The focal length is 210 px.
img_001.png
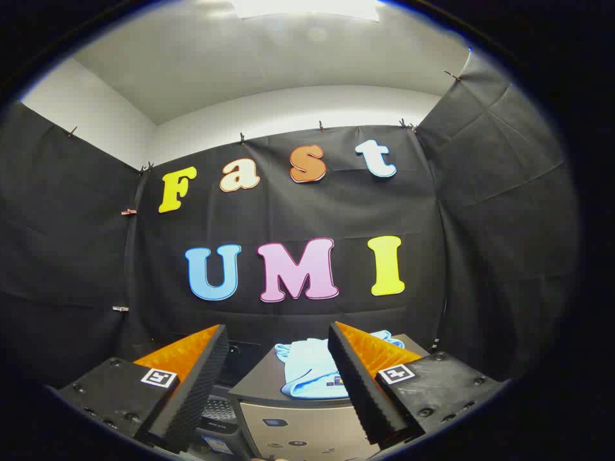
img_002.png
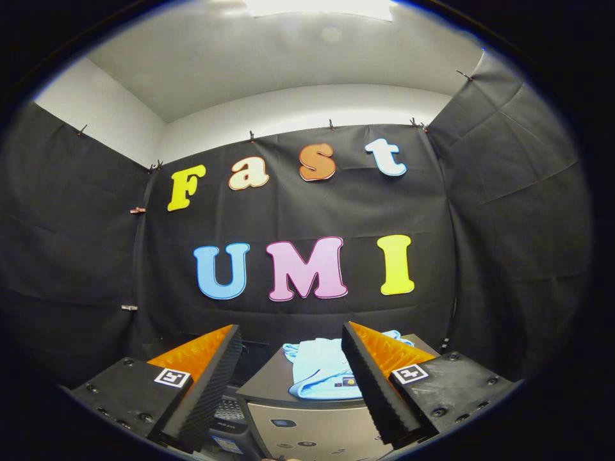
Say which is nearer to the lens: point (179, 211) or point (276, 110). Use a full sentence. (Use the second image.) In the depth comparison of point (179, 211) and point (276, 110), the closer one is point (179, 211).
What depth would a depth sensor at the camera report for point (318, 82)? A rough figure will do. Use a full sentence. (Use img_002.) From the lens, point (318, 82) is about 1631 millimeters away.
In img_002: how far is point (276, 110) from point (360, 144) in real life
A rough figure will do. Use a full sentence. Point (360, 144) and point (276, 110) are 1086 millimeters apart.
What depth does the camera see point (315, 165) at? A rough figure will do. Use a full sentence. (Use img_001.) Point (315, 165) sits 1003 millimeters from the camera.
